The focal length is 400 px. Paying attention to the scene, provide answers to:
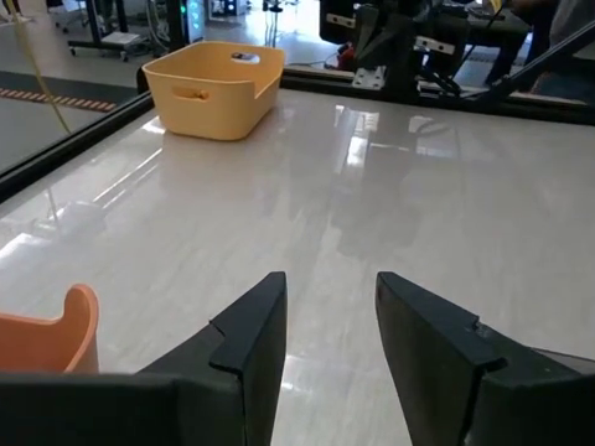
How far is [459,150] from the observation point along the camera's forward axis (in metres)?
0.532

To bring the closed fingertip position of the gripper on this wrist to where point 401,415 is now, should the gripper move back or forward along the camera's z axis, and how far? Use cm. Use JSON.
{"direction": "forward", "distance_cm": 11.5}

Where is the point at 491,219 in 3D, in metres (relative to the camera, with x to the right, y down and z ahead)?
(0.191, -0.003, 0.396)

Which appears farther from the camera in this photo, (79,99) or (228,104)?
(79,99)

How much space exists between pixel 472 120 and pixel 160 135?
0.470 meters

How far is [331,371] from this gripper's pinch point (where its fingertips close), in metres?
0.155

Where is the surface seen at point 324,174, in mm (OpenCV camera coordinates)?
(30, -55, 457)

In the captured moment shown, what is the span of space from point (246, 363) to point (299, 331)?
0.707 ft

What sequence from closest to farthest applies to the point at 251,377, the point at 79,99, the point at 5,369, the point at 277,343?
the point at 251,377 → the point at 277,343 → the point at 5,369 → the point at 79,99

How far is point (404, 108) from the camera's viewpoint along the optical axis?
2.170 ft

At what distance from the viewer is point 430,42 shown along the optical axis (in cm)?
47.6

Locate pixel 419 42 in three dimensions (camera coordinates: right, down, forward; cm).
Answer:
(14.6, -21.6, 48.3)

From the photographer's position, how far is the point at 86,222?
359 millimetres

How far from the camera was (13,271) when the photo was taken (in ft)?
0.991

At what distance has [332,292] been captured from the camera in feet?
0.991

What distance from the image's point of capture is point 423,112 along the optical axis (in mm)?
655

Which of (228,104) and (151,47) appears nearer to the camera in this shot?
(228,104)

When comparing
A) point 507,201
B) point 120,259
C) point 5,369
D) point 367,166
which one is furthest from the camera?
point 367,166

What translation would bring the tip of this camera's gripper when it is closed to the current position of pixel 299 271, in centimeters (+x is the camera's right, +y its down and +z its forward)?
(-0.9, 1.9, 21.1)

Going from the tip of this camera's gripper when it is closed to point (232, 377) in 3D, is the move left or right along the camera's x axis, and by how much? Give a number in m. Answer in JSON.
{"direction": "left", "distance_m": 0.019}

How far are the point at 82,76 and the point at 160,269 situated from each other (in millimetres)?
3939

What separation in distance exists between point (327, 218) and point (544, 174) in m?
0.297

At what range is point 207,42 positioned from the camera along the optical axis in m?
0.629

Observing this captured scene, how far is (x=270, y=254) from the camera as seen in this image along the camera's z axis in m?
0.336

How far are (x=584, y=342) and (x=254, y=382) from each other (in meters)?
0.296

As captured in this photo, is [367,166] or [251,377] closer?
[251,377]

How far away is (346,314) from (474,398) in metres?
0.228
